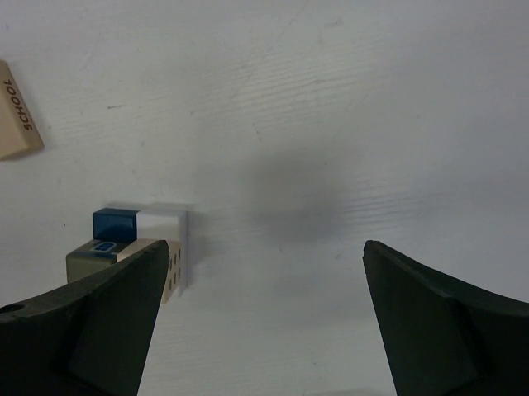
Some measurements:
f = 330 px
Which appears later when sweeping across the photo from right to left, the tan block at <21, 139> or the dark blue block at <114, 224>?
The tan block.

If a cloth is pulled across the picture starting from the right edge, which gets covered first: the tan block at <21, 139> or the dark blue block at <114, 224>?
The dark blue block.

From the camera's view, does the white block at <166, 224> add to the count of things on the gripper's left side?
Yes.

